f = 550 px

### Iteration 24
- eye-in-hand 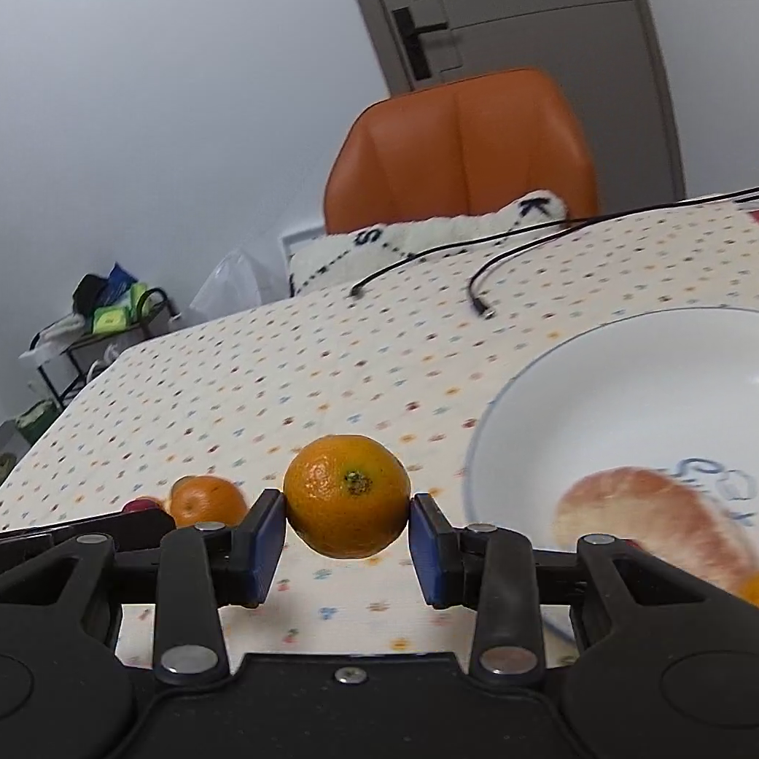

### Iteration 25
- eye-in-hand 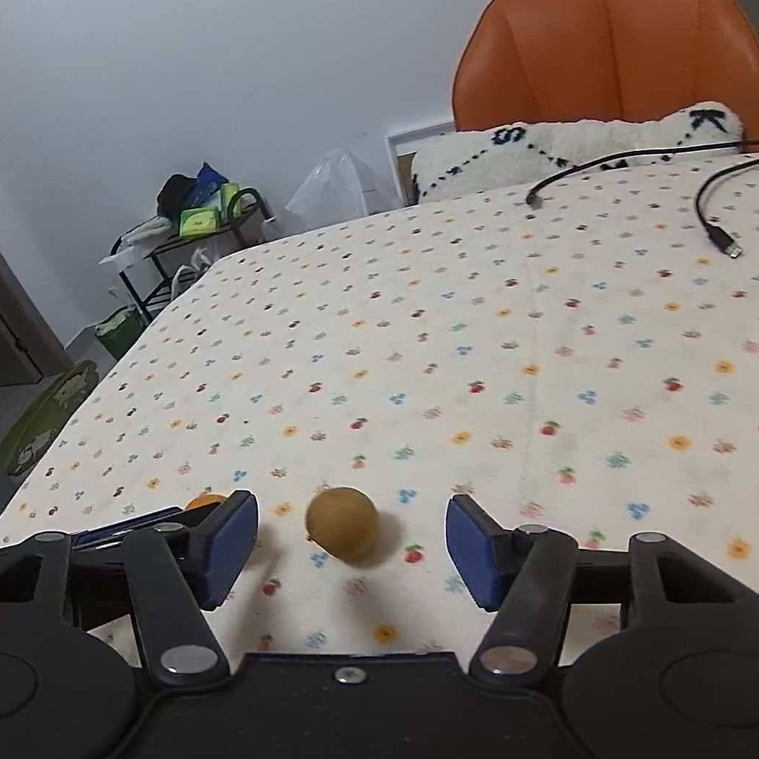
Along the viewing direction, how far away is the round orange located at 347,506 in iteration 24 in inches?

Roughly 4.9 in.

